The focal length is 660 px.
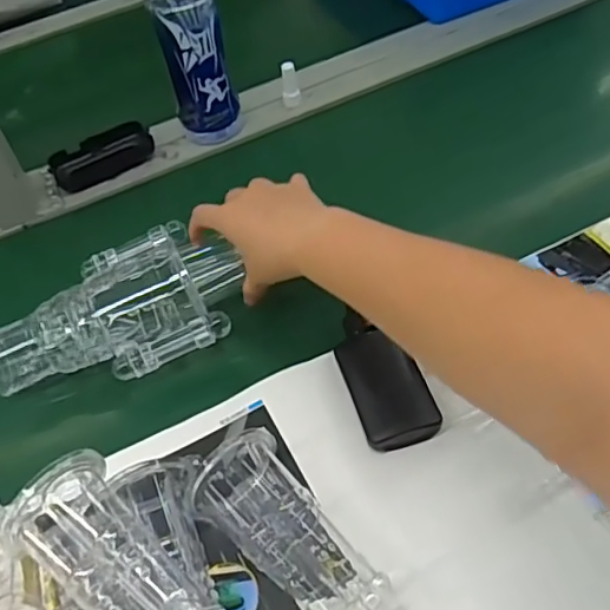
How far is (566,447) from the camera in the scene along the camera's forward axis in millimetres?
306

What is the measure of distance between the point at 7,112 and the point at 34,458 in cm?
44.0

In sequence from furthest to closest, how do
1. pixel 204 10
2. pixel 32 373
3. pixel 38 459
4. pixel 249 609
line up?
pixel 38 459, pixel 204 10, pixel 32 373, pixel 249 609

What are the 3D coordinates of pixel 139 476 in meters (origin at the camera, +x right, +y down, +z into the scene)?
(-0.104, 0.107, 0.412)

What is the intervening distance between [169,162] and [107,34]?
0.482m

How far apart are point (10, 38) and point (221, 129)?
407 mm

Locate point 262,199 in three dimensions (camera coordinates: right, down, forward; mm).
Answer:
(-34, -82, 513)

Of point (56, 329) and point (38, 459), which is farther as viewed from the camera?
point (38, 459)

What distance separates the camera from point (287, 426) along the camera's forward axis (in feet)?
1.615

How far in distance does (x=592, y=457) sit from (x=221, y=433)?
0.921 feet

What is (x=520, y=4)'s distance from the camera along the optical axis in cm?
87.4

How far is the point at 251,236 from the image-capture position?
0.475 m

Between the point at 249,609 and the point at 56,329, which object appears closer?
the point at 249,609

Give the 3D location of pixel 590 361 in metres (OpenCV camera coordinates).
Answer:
(0.125, 0.025, 0.292)

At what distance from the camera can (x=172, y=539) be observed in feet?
1.339

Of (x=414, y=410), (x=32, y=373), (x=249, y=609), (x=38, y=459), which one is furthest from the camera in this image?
(x=38, y=459)

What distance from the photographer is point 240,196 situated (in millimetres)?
535

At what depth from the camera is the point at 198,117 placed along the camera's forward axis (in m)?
0.697

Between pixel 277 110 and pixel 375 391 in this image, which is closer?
pixel 375 391

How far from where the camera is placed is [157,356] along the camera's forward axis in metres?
0.518

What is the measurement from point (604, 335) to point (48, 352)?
15.77 inches

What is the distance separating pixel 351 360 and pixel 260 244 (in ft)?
0.375

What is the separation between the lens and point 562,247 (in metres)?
0.584
